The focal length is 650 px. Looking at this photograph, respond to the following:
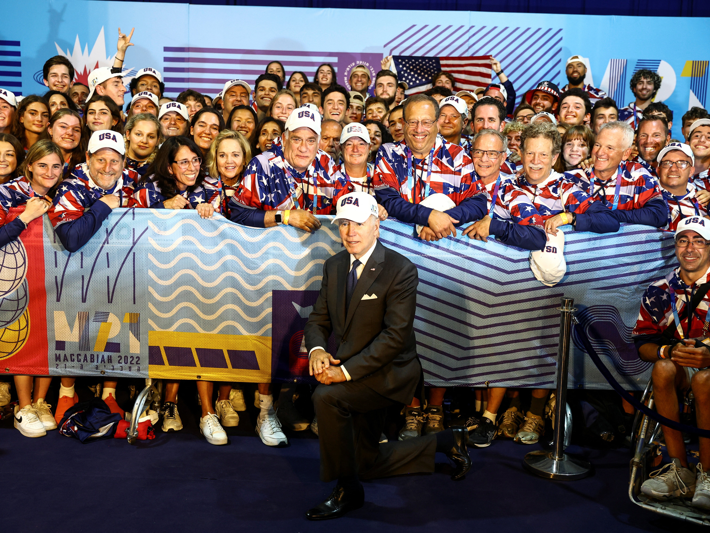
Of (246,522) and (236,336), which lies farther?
(236,336)

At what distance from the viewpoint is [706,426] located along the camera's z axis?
151 inches

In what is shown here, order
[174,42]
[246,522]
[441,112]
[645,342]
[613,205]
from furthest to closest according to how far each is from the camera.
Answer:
1. [174,42]
2. [441,112]
3. [613,205]
4. [645,342]
5. [246,522]

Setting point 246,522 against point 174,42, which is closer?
point 246,522

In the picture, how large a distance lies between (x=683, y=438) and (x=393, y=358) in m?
2.36

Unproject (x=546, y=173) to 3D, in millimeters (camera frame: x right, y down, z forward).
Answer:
(1410, -687, 4851)

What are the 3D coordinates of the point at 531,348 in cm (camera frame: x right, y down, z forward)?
(123, 58, 461)

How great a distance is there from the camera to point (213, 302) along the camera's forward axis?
178 inches

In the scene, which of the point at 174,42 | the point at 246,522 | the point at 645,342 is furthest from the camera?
the point at 174,42

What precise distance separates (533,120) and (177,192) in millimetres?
3238

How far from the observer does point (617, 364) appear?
4662 millimetres

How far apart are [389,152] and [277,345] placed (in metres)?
1.63

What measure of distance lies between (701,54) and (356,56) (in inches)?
208

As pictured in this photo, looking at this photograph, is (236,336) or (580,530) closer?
(580,530)

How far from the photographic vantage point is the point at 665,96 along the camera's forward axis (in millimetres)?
10335

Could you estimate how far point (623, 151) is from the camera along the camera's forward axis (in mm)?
4994

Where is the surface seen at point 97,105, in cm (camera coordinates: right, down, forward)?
(-234, -147, 590)

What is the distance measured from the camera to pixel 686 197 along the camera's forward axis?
5092 millimetres

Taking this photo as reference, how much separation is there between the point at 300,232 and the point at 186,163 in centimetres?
109

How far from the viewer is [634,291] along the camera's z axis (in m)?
4.59

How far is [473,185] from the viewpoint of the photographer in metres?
4.89

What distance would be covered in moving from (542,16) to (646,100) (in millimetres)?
2604

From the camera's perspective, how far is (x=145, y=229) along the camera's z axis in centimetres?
448
